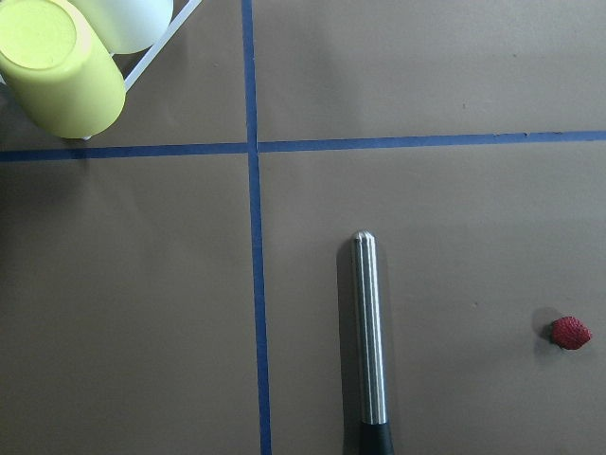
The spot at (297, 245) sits 16.3 inches from the camera.
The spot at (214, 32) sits 16.3 inches from the camera.
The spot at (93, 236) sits 15.9 inches from the camera.
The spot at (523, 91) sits 16.9 inches from the camera.
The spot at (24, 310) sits 15.6 inches from the camera.
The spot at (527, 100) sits 16.9 inches from the camera.
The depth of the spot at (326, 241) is 16.3 inches.
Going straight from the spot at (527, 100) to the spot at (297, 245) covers 10.4 inches.
